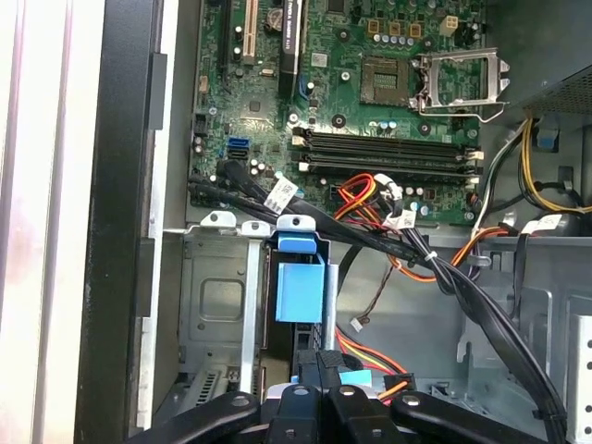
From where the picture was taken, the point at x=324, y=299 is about 17.5 centimeters away.
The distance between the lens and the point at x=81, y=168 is 31.1 centimeters.
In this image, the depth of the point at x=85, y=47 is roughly 31.4 centimeters.
